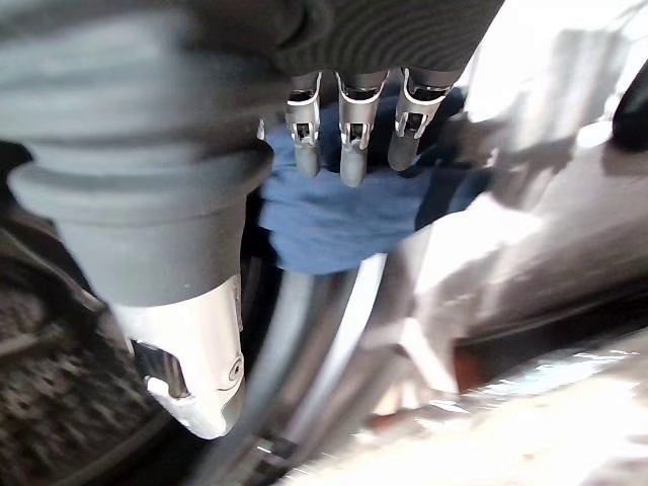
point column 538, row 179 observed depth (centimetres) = 45
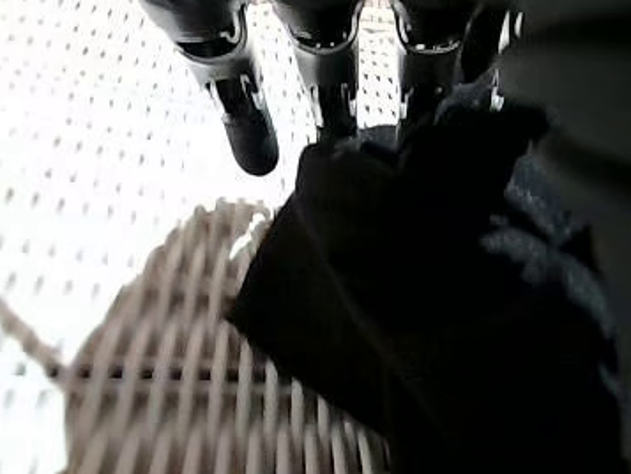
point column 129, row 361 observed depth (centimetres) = 17
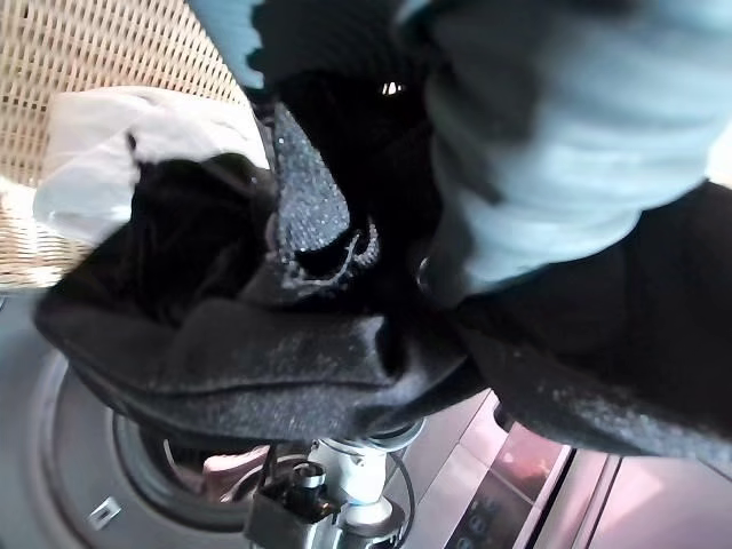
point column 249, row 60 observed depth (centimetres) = 8
